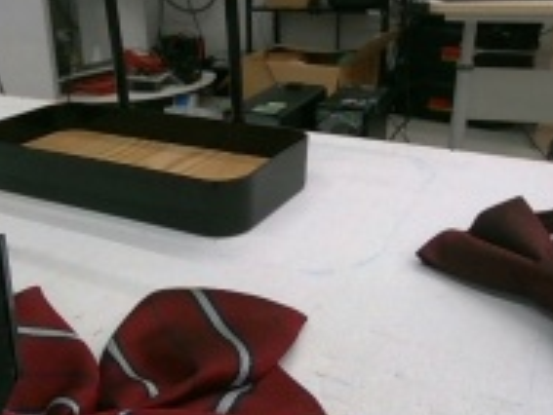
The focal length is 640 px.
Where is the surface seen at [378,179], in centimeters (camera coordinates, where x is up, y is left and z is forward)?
(1.6, -6.1, 38.8)

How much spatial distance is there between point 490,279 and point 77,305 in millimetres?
167

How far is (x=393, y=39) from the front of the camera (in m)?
2.75

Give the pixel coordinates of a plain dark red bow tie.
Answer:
[531, 249]

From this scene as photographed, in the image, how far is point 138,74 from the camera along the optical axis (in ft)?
9.69

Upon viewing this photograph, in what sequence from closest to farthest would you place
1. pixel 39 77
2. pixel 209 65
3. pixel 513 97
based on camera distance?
pixel 513 97 < pixel 39 77 < pixel 209 65

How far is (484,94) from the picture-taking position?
1819 millimetres

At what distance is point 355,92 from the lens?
1972mm

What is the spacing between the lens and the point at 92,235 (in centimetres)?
31.3

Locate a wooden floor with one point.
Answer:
[136, 165]

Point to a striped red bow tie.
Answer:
(156, 393)

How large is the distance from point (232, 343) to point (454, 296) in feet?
0.33

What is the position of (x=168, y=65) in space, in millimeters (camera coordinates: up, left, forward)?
(705, 544, 3173)

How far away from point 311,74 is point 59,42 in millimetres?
1155

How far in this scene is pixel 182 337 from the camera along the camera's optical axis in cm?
21.2

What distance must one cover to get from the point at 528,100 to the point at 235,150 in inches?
63.08

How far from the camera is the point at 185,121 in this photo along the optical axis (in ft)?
1.36

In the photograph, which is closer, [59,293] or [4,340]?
[4,340]

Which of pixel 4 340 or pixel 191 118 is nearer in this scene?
pixel 4 340

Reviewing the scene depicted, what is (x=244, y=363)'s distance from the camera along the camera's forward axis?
19.9 centimetres
